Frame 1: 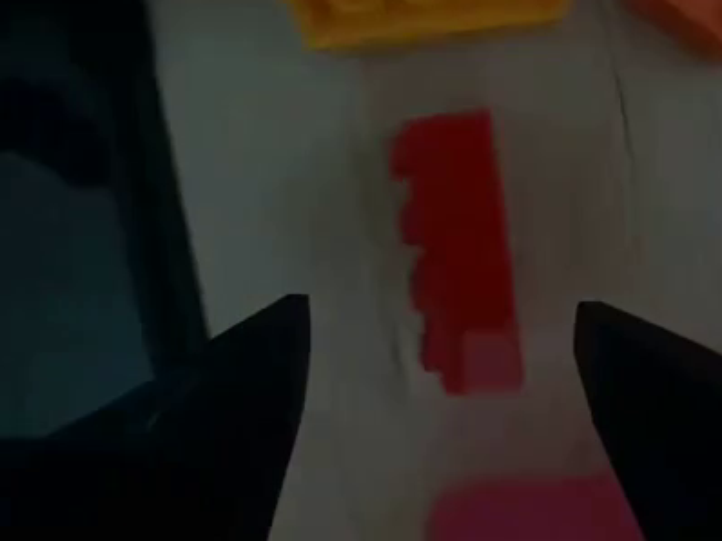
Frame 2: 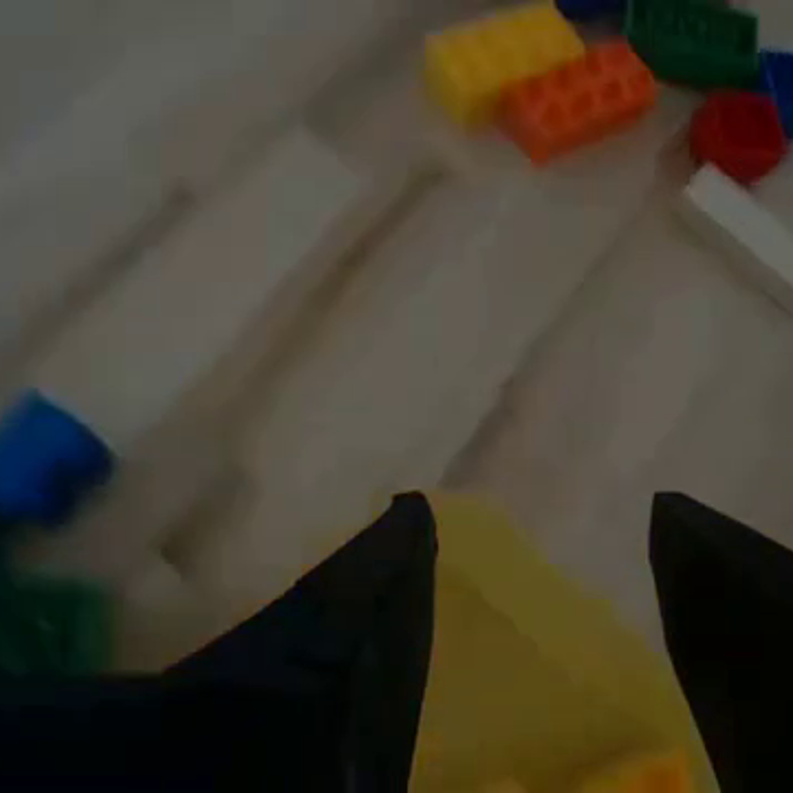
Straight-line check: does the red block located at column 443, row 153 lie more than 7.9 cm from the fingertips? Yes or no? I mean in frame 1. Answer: No.
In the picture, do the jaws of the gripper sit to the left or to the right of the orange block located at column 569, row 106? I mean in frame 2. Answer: Left.
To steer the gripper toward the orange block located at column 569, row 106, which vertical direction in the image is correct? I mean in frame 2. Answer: Up.
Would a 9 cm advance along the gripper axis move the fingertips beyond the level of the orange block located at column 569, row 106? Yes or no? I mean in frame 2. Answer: No.
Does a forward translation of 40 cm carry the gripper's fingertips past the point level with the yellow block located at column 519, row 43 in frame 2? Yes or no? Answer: Yes.
